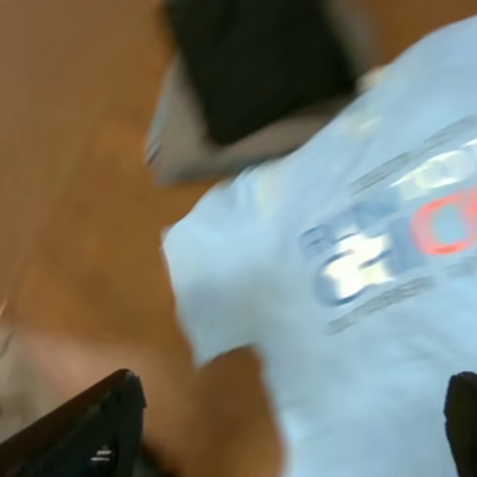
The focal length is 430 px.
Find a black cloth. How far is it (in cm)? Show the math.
Position in the image: (260, 47)
Endpoints: (189, 75), (329, 26)
Size in pixels = sqrt((329 - 189)**2 + (75 - 26)**2) = 148 px
True size ~ 17.5 cm
Depth = focal length * true size / size in pixels = 430 * 17.5 / 148 = 50.8 cm
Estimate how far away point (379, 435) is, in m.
0.414
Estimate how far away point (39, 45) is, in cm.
71.6
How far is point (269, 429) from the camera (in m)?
0.470
